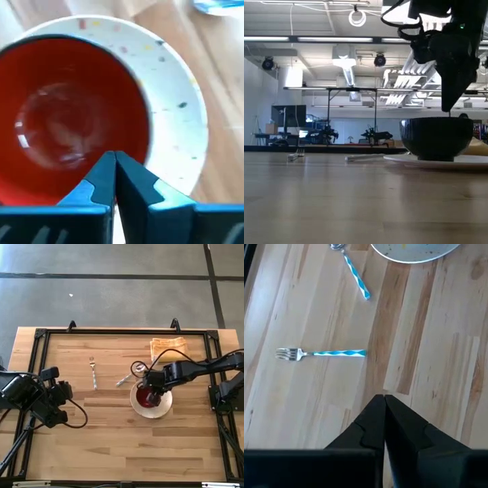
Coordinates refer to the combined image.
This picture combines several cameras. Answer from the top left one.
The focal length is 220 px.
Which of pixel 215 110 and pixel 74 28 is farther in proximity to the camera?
pixel 215 110

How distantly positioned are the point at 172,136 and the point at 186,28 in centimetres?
9.6

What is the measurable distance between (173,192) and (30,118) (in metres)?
0.145

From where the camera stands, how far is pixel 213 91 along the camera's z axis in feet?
0.690

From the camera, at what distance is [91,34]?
0.190 metres

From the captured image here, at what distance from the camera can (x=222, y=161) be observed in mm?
217

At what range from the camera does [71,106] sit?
0.604ft

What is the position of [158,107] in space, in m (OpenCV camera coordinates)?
(0.032, -0.013, 0.203)

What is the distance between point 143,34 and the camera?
0.191 meters

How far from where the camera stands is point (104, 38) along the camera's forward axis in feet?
0.632

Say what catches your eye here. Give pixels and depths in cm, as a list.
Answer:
- bowl [55, 127]: 18.5 cm

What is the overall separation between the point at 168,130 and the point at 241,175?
0.084 metres

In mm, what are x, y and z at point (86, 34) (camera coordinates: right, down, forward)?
(-31, -76, 189)

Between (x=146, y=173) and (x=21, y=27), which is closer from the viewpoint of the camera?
(x=146, y=173)

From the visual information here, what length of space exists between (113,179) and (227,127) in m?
0.172

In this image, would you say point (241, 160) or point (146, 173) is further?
point (241, 160)

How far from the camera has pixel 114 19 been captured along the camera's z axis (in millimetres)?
190

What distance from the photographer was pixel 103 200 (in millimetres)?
60
